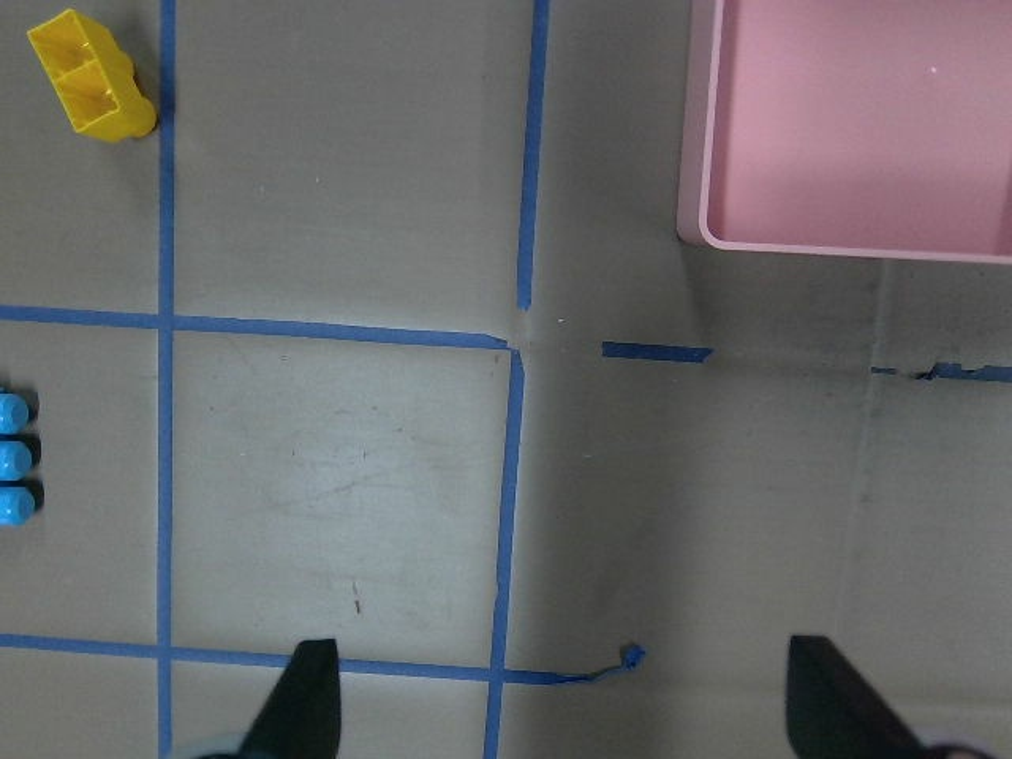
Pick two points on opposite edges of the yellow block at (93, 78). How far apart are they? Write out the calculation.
Physical size ≈ 5.0 cm
Edge pixels: (59, 96), (129, 60)
Apparent size = sqrt((129 - 59)^2 + (96 - 60)^2) = 79 px
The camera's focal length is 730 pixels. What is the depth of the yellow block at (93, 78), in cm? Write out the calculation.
Distance from the camera = focal length * physical size / apparent size = 730 * 5.0 / 79 = 46.2 cm
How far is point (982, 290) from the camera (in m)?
0.485
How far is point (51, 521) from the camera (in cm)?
51.7
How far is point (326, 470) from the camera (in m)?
0.509
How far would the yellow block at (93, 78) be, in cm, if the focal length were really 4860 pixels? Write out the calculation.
Distance from the camera = focal length * physical size / apparent size = 4860 * 5.0 / 79 = 307.6 cm
